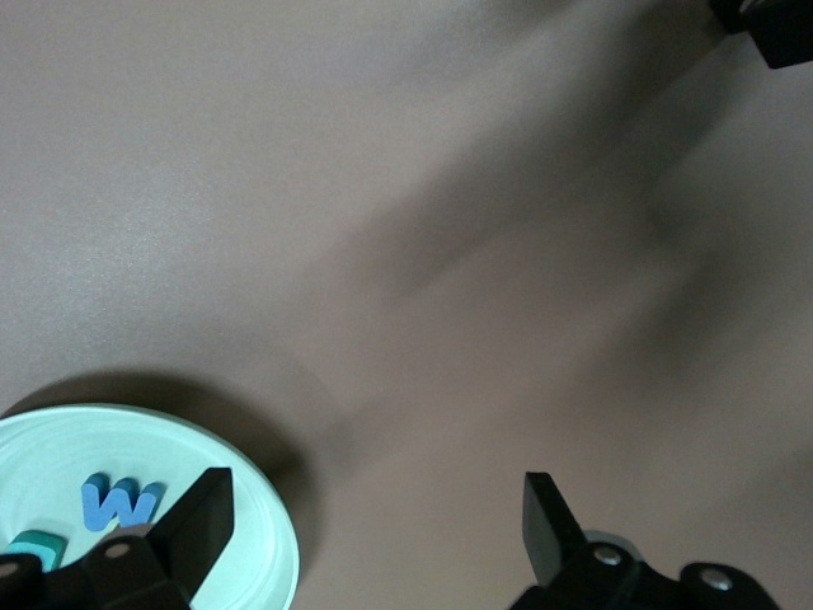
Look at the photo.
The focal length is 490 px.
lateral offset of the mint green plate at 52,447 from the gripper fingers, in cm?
left: 18.1 cm
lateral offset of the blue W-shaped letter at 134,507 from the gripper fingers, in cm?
left: 14.5 cm
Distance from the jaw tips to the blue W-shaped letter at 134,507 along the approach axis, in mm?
about 104 mm
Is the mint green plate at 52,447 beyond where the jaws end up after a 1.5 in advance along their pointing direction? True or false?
true
